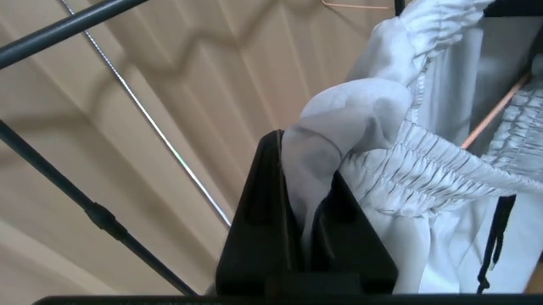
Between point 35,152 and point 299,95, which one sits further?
point 299,95

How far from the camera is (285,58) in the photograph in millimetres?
731

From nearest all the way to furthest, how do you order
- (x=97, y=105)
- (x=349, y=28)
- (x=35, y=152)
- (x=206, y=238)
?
(x=35, y=152)
(x=97, y=105)
(x=349, y=28)
(x=206, y=238)

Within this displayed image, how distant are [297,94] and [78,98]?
539 mm

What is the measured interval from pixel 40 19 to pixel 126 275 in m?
0.754

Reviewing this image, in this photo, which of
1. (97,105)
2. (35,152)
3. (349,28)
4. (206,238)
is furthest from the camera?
(206,238)

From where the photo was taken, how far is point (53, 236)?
0.707m

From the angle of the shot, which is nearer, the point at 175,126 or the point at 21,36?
the point at 21,36

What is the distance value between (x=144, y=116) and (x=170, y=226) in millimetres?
412

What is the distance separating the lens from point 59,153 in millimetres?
630

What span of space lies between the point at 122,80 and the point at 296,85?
436 millimetres

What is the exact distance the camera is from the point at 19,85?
0.551 meters

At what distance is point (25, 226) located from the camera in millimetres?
659

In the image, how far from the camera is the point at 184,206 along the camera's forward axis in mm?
855

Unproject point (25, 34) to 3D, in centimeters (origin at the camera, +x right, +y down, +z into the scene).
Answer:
(-43.2, -20.9, 49.7)

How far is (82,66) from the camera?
561 mm

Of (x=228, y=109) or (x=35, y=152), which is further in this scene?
(x=228, y=109)

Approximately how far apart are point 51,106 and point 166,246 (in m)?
0.532

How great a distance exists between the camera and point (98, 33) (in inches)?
20.64

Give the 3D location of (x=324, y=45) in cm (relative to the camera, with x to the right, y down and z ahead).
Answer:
(15.6, -29.7, 77.5)

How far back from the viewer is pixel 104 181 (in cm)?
71.7

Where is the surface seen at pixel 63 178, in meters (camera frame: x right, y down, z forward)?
(-0.347, 0.045, 0.471)

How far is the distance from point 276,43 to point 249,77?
10.9 centimetres
